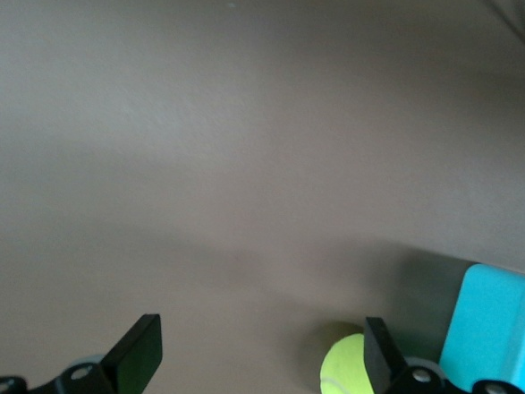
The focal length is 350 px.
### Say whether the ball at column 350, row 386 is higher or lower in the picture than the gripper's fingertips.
Lower

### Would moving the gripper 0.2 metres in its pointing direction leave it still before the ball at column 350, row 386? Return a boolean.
False

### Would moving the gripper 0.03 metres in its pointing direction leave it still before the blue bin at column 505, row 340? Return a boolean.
True

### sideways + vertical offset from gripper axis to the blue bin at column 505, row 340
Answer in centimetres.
Right: 14.5 centimetres, then down: 3.3 centimetres

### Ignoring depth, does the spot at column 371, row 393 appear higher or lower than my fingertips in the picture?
Lower

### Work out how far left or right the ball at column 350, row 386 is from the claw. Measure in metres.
Right: 0.055 metres

